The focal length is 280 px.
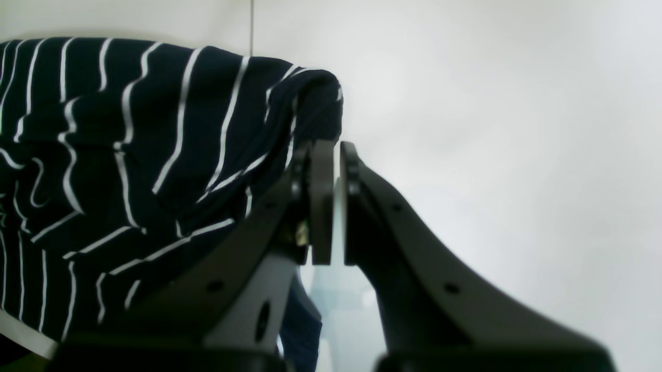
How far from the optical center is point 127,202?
17.3cm

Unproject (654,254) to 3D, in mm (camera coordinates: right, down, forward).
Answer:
(188, 40, 161)

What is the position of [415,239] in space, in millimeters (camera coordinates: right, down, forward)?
(20, 13, 69)

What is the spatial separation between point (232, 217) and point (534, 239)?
0.178m

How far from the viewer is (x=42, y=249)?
18.4 centimetres

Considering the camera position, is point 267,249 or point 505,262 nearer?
point 267,249

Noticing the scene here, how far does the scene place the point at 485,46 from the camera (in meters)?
0.161

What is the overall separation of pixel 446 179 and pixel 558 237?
0.242ft

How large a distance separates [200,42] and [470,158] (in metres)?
0.183

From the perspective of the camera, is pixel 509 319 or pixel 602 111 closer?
pixel 509 319

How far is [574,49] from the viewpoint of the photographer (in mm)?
156

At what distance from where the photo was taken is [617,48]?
154 mm

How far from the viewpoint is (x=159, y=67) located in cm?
16.0

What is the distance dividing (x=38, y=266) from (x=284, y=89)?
204mm

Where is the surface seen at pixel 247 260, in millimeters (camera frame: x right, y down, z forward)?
(-19, 17, 63)

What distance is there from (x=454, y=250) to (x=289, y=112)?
0.127 metres

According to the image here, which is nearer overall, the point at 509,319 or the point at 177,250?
the point at 509,319

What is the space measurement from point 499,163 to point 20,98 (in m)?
0.302

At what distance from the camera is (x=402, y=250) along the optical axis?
6.5 cm

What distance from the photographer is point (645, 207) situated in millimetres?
159

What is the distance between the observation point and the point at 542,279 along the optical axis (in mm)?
170
